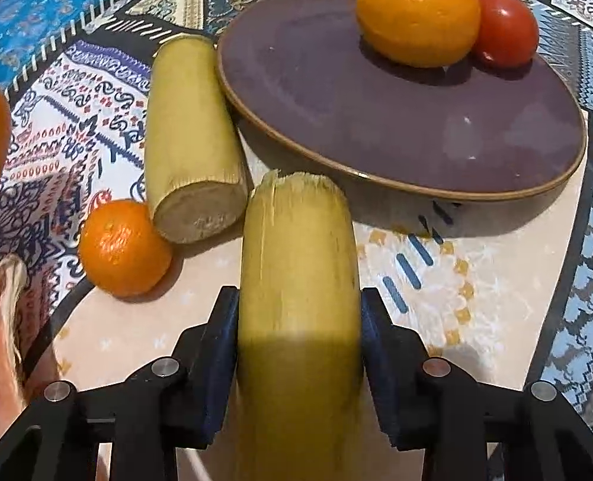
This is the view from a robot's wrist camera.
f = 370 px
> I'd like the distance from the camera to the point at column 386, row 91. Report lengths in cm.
16.4cm.
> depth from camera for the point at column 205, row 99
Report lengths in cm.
13.5cm.
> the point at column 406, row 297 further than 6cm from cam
Yes.
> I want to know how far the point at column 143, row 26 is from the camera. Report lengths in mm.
204mm.
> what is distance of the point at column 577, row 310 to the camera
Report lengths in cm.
11.7cm.
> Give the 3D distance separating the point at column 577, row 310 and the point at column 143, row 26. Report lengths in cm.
29.6cm.
